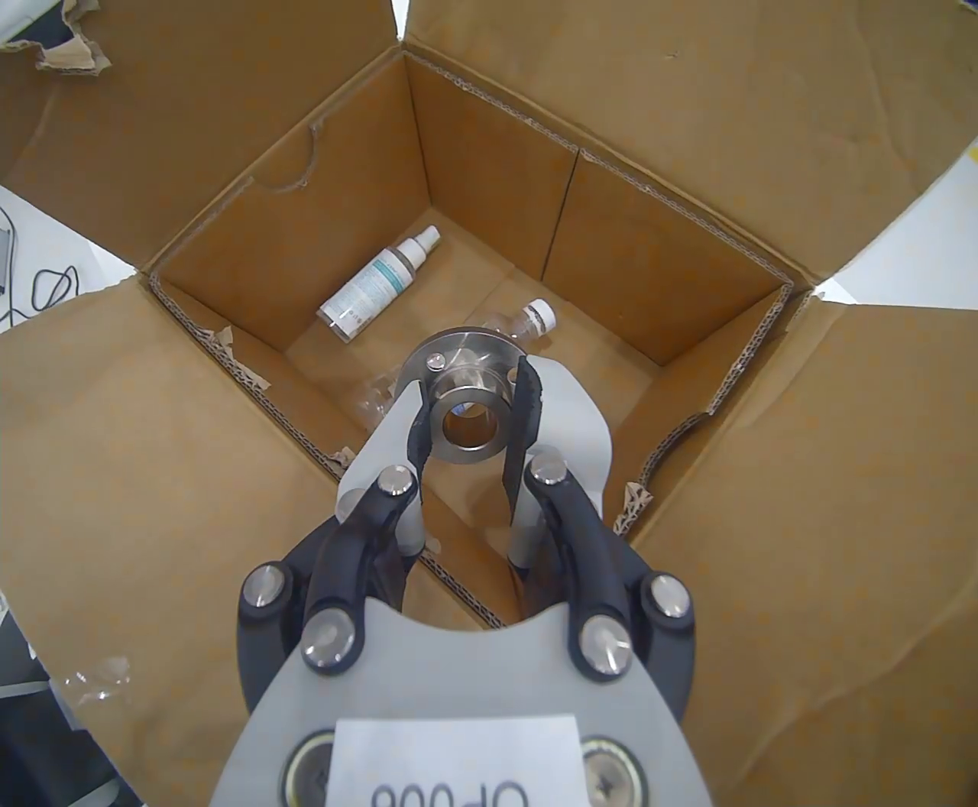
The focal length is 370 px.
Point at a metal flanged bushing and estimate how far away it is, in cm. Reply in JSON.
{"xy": [470, 390], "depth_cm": 12.0}
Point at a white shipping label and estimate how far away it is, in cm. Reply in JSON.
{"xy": [507, 760], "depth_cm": 4.4}
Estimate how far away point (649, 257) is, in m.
0.242
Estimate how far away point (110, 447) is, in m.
0.153
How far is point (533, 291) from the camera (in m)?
0.357
